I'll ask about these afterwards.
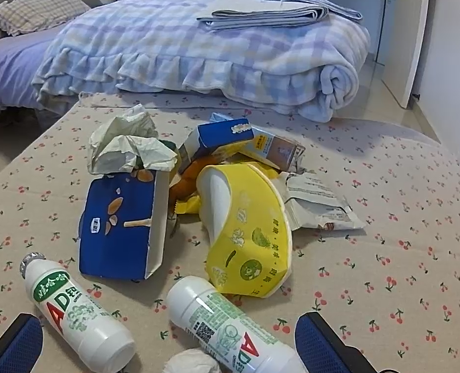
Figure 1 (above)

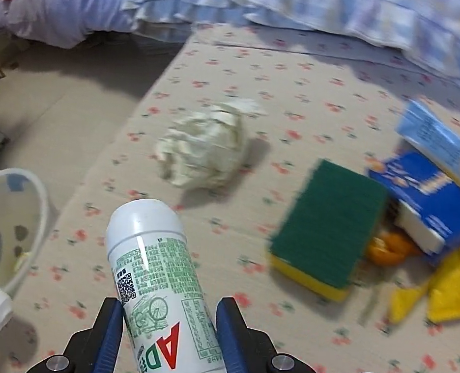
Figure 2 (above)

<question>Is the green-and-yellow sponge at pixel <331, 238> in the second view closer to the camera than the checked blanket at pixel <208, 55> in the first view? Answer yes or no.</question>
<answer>Yes</answer>
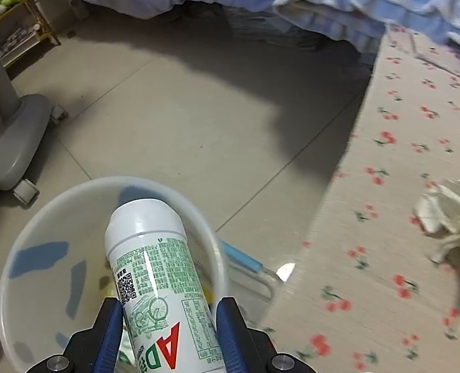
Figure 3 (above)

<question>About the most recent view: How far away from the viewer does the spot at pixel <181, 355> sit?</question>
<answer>About 0.089m</answer>
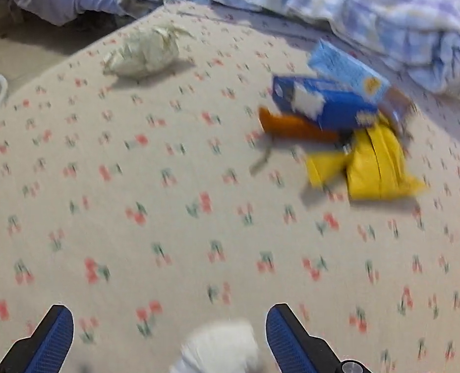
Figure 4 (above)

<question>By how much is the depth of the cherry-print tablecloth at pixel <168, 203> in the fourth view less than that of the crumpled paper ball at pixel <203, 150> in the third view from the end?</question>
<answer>0.034m</answer>
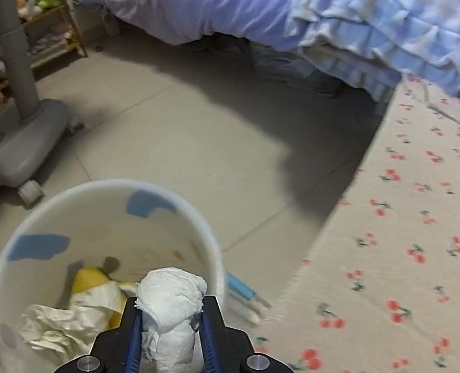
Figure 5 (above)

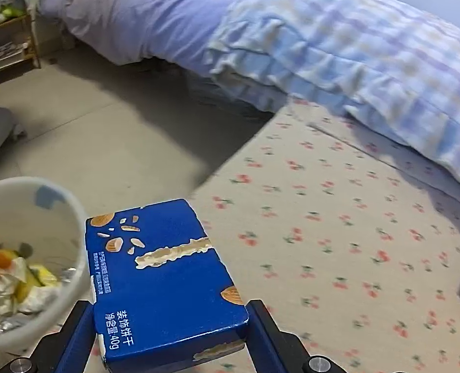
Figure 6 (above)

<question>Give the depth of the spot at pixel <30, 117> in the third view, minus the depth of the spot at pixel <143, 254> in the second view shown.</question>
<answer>0.594m</answer>
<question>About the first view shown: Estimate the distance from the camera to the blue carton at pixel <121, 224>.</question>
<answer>About 0.233m</answer>
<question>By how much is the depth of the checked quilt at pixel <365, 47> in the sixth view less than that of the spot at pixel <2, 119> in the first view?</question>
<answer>0.750m</answer>
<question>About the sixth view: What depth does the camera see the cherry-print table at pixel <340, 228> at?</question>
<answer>About 0.267m</answer>
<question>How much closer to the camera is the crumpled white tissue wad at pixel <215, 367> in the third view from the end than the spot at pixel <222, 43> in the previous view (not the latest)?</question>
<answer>0.964m</answer>
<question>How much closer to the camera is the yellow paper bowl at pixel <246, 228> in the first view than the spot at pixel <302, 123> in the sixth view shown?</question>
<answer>0.169m</answer>
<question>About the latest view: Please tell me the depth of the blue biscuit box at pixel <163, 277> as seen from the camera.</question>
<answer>About 0.120m</answer>
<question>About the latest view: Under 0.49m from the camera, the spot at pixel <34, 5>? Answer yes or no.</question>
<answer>No</answer>
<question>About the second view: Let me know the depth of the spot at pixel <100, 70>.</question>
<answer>About 1.004m</answer>
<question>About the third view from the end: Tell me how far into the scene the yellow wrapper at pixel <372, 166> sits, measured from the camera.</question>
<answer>About 0.225m</answer>
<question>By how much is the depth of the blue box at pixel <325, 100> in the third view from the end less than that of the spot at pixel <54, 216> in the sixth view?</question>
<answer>0.090m</answer>
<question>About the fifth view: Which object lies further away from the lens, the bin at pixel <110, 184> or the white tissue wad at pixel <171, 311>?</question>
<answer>The bin</answer>
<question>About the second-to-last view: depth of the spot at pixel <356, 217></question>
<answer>About 0.199m</answer>
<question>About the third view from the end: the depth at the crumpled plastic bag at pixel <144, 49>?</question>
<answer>About 0.268m</answer>
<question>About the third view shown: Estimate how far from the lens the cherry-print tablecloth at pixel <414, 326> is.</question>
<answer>About 0.138m</answer>
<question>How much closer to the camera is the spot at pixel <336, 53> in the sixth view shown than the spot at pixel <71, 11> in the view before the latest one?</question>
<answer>0.850m</answer>
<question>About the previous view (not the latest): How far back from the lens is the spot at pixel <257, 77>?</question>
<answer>About 0.954m</answer>
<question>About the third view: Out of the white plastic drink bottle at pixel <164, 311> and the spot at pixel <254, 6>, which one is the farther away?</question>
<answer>The spot at pixel <254, 6></answer>
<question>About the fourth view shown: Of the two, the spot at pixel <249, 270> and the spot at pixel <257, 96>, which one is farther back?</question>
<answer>The spot at pixel <257, 96></answer>
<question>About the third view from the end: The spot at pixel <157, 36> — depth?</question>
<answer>About 0.275m</answer>
